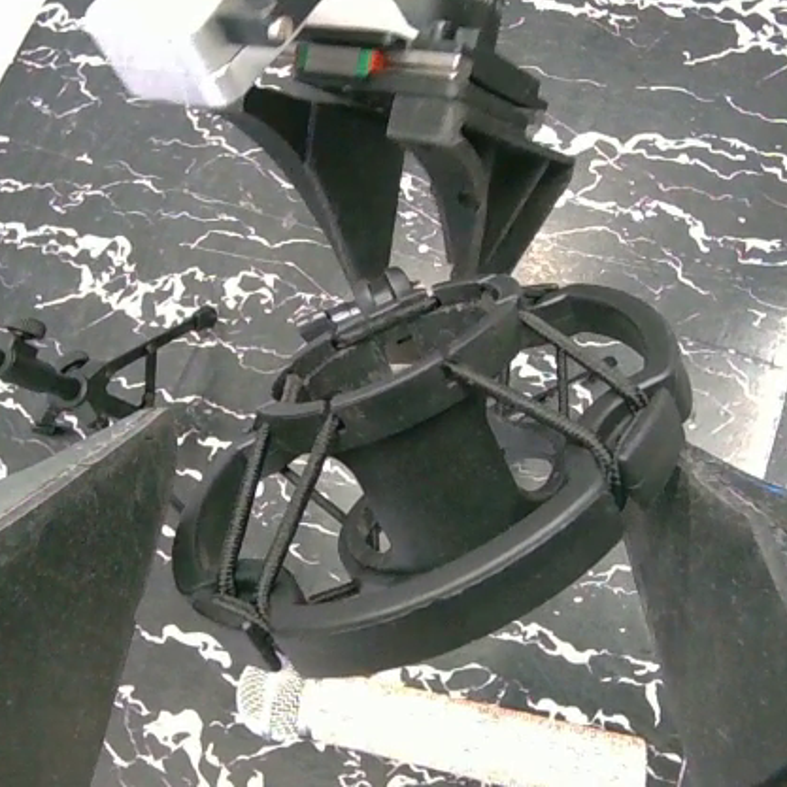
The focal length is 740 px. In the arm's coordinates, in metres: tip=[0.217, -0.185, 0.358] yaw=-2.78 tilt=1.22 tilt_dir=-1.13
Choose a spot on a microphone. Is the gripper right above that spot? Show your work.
Microphone: at (491, 744)
Where the gripper would land: (505, 547)
Offset right in the picture ≈ -0.008 m
Offset up in the picture ≈ -0.107 m
Picture right, in the arm's axes = (cos(yaw), sin(yaw)) = (cos(-2.78), sin(-2.78)) = (-0.935, -0.354)
Picture up, in the arm's axes = (-sin(yaw), cos(yaw)) = (0.354, -0.935)
Move = offset right · picture right + offset up · picture up = -0.008 · (-0.935, -0.354) + (-0.107) · (0.354, -0.935) = (-0.030, 0.103) m
New position = tip + move = (0.217, -0.185) + (-0.030, 0.103) = (0.187, -0.082) m
Length of the move = √((-0.030)² + 0.103²) = 0.107 m
Lined up (within 0.02 m)? 0.107 ≥ 0.02, so no
